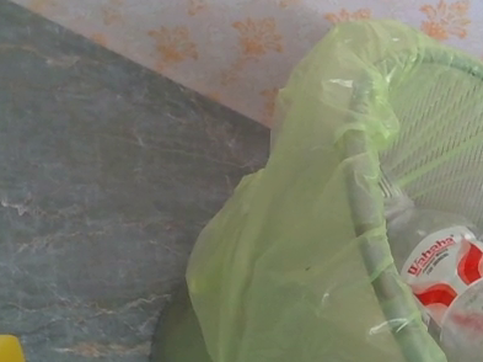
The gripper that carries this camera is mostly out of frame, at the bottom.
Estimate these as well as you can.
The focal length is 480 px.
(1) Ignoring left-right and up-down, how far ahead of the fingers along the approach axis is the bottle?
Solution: around 15.6 cm
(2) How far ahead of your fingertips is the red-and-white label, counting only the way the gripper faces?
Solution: around 18.0 cm
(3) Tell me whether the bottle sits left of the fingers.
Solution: no
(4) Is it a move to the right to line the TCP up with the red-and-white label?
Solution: yes
